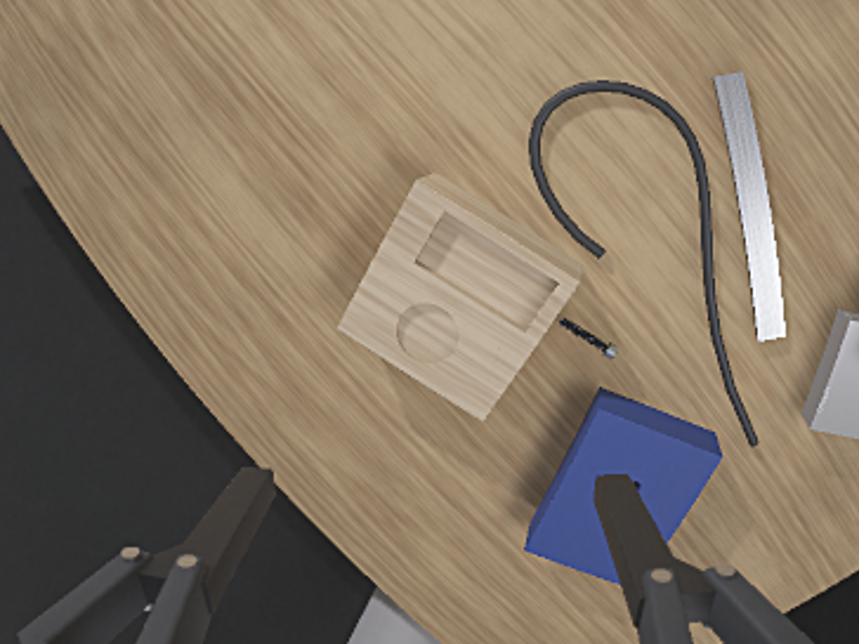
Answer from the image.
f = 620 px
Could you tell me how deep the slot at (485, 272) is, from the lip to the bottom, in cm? approx. 0.7 centimeters
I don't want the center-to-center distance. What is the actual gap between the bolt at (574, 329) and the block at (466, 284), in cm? approx. 0.7 centimeters
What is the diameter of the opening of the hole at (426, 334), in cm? approx. 3.6 centimeters
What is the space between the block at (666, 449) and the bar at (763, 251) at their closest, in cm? approx. 6.6 centimeters
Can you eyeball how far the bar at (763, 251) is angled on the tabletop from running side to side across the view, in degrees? approx. 74 deg
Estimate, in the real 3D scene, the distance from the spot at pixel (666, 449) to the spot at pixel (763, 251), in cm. approx. 12.6 centimeters
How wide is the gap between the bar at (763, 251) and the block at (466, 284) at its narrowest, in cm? approx. 9.4 centimeters
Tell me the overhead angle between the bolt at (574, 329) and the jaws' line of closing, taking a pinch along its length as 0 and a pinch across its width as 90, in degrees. approx. 29 deg
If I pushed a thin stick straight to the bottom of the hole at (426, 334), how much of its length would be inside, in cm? approx. 0.3 centimeters
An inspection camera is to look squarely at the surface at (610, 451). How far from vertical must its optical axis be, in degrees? approx. 0 deg
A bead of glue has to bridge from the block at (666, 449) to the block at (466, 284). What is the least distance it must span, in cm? approx. 5.1 centimeters
